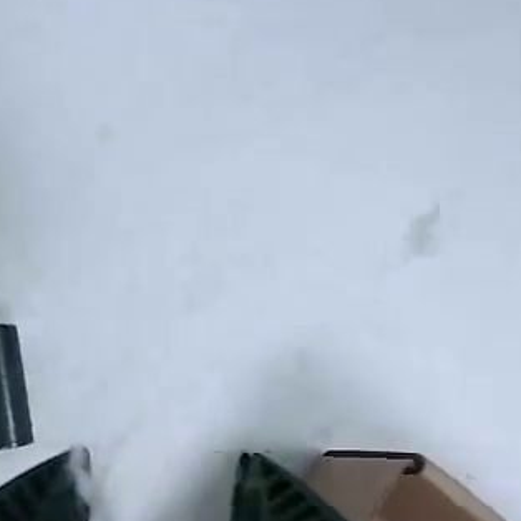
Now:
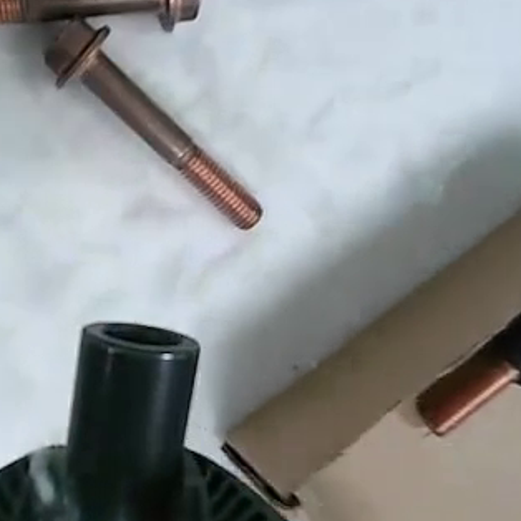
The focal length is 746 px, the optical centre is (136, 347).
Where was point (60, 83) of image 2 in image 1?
out of view
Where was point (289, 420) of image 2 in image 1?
out of view
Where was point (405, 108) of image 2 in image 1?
[125, 460]
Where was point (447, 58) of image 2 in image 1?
[150, 401]
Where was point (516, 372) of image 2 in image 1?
out of view
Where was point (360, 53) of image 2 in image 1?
[62, 425]
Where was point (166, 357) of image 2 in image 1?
out of view
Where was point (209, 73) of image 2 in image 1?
out of view
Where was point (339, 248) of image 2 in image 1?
out of view
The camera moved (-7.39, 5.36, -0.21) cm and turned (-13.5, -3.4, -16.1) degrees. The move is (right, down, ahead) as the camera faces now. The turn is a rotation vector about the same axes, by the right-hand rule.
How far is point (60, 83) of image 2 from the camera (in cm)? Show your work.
In image 1: out of view, so can't triangulate
Estimated depth ≈ 20.4 cm
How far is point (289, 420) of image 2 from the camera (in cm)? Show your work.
In image 1: out of view, so can't triangulate
Estimated depth ≈ 21.5 cm
